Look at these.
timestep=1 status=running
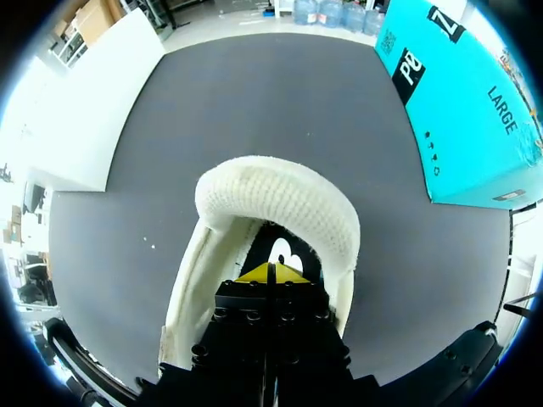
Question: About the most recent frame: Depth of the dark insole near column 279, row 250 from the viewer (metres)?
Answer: 0.125 meters.

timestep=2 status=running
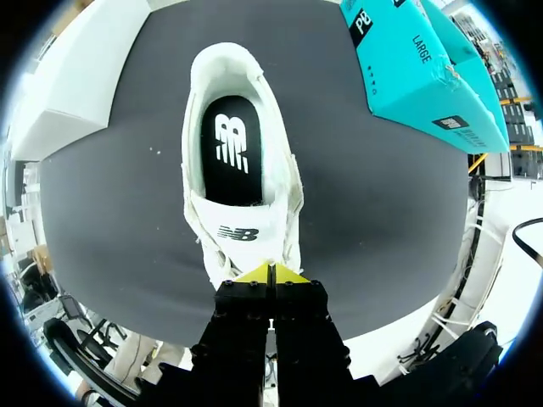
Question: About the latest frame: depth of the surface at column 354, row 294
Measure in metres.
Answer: Somewhere near 0.241 meters.

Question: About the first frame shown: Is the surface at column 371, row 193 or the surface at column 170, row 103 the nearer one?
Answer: The surface at column 371, row 193 is closer.

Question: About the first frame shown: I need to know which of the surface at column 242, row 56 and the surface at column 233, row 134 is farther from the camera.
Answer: The more distant is the surface at column 242, row 56.

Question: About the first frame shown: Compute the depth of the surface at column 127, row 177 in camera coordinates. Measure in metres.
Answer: 0.171 meters from the camera.

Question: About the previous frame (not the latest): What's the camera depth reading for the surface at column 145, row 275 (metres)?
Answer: 0.145 meters from the camera.

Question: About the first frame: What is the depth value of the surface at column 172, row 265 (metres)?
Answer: 0.146 meters, roughly.

